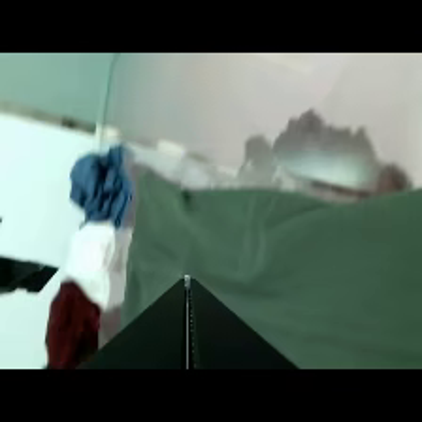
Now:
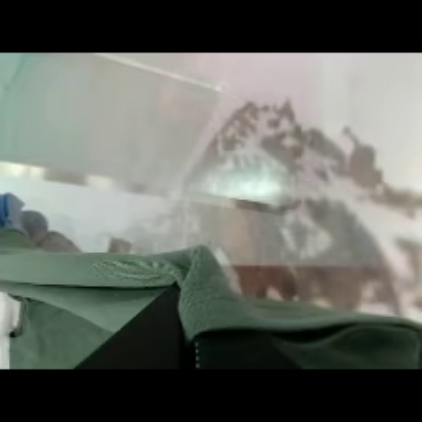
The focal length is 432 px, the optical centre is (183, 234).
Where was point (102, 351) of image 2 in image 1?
on the gripper
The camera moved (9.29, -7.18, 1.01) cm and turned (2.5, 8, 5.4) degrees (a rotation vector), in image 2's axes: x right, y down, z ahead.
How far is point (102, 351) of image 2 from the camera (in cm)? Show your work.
In image 1: it moves with the camera, so can't triangulate
Depth by eye ≈ 12.8 cm
